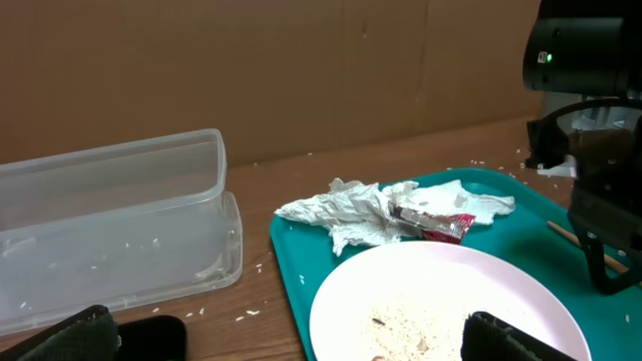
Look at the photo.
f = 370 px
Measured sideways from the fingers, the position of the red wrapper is 5.4 in right.
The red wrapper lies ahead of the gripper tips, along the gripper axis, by 9.2 in.
